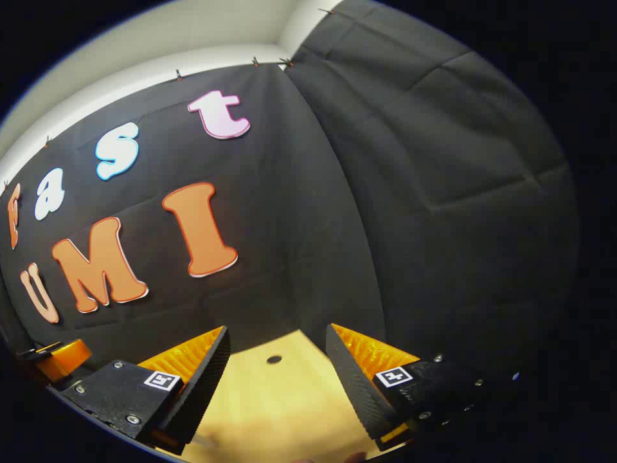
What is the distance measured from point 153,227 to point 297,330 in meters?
0.616

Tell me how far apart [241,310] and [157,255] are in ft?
1.058

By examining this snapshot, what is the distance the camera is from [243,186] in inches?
23.58

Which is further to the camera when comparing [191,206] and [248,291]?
[248,291]

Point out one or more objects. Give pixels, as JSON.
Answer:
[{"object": "table", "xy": [270, 399]}]

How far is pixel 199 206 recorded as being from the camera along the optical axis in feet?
1.741

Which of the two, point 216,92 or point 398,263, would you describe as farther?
point 216,92

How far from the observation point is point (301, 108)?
2.010ft

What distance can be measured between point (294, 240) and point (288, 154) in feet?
1.052

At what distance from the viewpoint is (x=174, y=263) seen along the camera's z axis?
0.494 m

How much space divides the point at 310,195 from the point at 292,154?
174mm

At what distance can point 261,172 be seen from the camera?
0.630 m

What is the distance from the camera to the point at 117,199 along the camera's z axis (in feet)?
1.351

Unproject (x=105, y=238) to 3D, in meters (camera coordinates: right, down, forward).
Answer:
(-0.592, 0.017, 0.389)

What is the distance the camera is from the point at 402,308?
0.519m

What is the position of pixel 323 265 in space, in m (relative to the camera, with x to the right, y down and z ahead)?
(0.049, 0.118, 0.636)

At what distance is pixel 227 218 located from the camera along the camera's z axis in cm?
56.9

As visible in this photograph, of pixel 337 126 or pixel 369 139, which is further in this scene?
pixel 337 126
